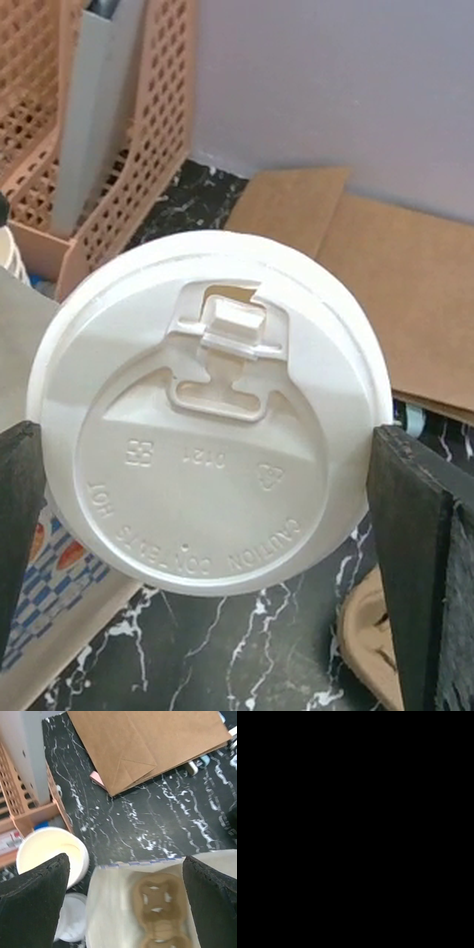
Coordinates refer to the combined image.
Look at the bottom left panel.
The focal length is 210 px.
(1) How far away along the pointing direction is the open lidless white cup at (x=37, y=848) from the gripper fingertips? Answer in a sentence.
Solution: Looking down the gripper's axis, the fingertips are behind the open lidless white cup at (x=37, y=848) by 8.2 cm.
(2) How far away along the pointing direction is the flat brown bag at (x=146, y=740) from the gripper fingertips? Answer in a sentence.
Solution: Looking down the gripper's axis, the fingertips are behind the flat brown bag at (x=146, y=740) by 38.1 cm.
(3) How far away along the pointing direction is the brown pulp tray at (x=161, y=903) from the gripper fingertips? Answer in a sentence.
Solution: Looking down the gripper's axis, the fingertips are behind the brown pulp tray at (x=161, y=903) by 8.9 cm.
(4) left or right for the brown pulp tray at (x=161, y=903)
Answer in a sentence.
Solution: Compared with the jaws, the brown pulp tray at (x=161, y=903) is off to the right.
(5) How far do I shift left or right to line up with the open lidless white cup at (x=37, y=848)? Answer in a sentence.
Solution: The sideways correction needed to align the end effector with the open lidless white cup at (x=37, y=848) is 12.0 cm left.
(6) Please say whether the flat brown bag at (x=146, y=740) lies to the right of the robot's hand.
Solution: Yep.
